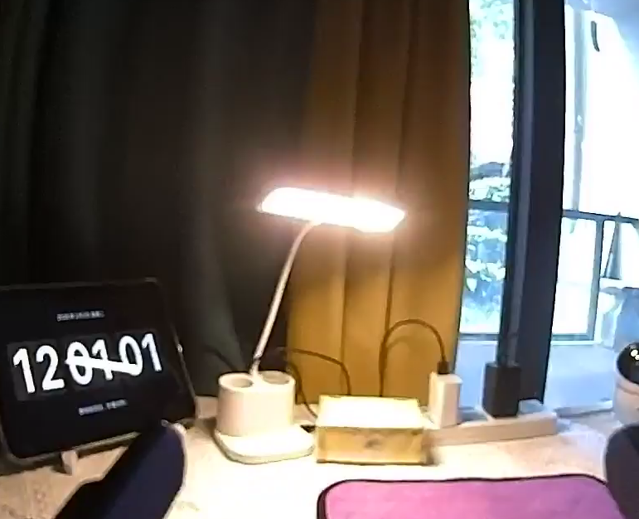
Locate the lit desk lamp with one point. (270,414)
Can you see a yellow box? Yes
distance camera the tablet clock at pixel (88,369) Approx. 20in
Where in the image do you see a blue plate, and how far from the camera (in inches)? Blue plate not visible
